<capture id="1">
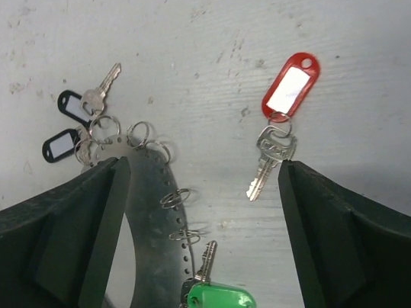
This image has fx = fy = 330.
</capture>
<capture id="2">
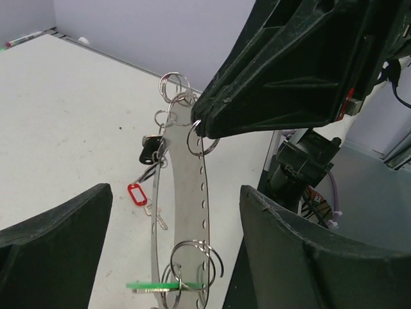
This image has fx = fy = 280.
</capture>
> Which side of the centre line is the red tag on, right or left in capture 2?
Left
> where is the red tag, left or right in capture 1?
Right
